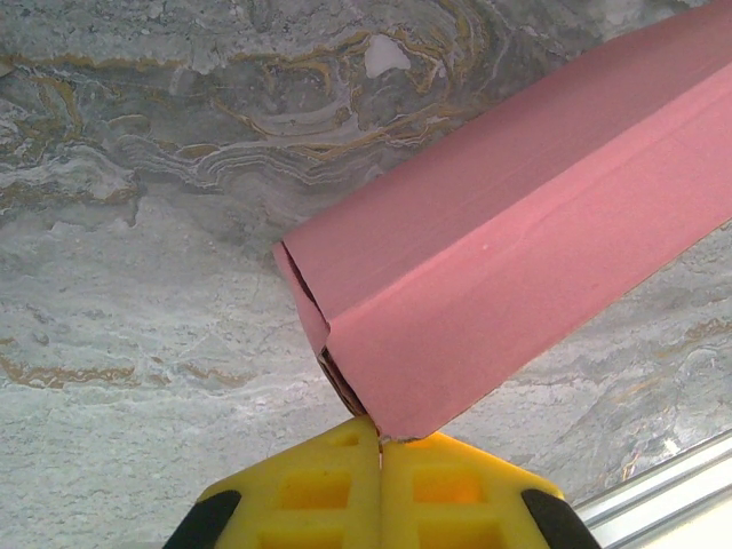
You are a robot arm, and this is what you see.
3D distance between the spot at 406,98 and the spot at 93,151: 13.8 centimeters
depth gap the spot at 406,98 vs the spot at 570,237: 12.5 centimeters
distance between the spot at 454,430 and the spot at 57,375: 20.1 centimeters
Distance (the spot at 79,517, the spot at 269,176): 18.6 centimeters
